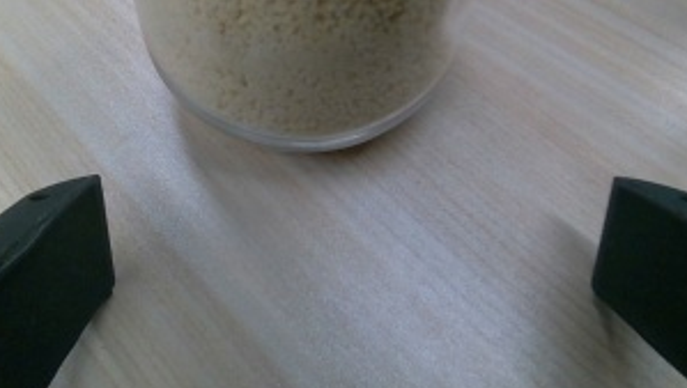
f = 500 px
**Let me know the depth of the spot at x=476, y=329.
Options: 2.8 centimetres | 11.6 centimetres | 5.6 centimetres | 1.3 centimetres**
11.6 centimetres

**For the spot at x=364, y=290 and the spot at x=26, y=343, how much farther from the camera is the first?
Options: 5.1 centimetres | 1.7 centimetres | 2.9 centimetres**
5.1 centimetres

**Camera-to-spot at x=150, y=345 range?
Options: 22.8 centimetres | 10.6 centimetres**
10.6 centimetres

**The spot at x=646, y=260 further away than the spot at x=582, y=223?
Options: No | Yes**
No

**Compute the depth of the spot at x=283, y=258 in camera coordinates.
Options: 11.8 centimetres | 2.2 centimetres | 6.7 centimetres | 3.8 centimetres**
11.8 centimetres

